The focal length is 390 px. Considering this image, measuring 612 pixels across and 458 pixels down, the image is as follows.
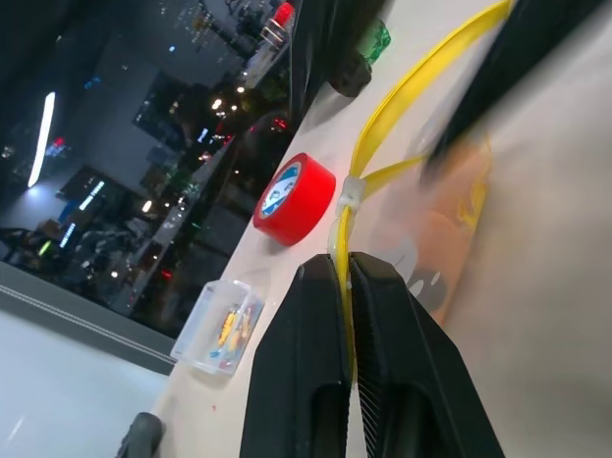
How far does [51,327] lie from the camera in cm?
68.1

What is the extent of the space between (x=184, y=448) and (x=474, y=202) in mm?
358

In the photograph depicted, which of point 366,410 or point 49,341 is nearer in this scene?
point 366,410

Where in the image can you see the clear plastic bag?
[426,205]

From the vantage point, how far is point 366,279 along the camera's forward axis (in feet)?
0.256

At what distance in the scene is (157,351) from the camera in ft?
2.326

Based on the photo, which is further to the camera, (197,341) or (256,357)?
(197,341)

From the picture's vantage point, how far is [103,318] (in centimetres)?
70.1

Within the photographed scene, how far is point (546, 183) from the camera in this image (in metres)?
0.205

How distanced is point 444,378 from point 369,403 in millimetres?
14

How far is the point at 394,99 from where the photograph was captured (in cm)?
10.9

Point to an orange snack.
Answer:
[441,238]

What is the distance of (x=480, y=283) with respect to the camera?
203 mm

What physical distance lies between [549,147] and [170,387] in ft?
1.636

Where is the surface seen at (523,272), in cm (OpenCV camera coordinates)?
(10.5, 2.1, 18.8)

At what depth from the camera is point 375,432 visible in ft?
0.213

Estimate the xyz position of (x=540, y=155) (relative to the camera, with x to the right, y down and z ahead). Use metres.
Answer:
(0.131, -0.041, 0.218)

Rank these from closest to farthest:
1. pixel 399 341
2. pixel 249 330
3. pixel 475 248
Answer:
pixel 399 341 → pixel 475 248 → pixel 249 330

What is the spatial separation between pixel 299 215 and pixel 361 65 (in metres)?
0.243
